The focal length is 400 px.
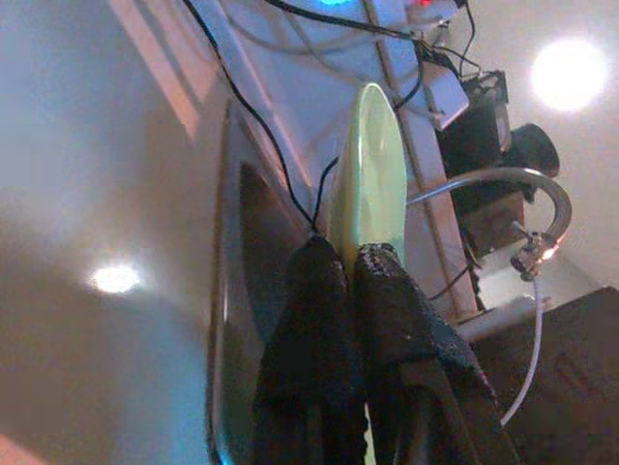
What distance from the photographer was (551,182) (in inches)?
20.30

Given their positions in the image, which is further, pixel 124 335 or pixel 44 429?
pixel 124 335

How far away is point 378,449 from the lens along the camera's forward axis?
0.062m

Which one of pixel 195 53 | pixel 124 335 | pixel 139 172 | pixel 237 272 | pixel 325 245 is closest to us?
pixel 325 245

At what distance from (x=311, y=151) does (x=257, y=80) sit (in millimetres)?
126

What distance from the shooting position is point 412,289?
7.3cm

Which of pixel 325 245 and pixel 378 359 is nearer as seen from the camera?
pixel 378 359

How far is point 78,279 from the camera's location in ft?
0.342

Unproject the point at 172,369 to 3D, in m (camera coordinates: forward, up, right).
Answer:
(0.127, -0.045, -0.046)

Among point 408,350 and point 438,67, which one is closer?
point 408,350

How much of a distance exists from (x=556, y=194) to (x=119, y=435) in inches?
21.69

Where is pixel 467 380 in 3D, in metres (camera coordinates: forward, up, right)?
(0.061, -0.023, 0.024)

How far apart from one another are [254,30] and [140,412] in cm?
47.7

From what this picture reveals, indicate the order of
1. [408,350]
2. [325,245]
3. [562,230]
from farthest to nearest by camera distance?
[562,230], [325,245], [408,350]

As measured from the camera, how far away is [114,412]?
97 millimetres

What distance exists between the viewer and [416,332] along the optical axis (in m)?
0.063

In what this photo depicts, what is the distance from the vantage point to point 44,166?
11.0 cm

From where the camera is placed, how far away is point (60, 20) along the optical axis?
0.154 meters

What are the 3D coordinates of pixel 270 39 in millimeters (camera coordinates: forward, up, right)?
(483, 239, -53)

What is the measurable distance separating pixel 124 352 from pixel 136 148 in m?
0.096

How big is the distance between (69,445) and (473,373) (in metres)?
0.083

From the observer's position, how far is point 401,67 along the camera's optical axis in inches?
19.75
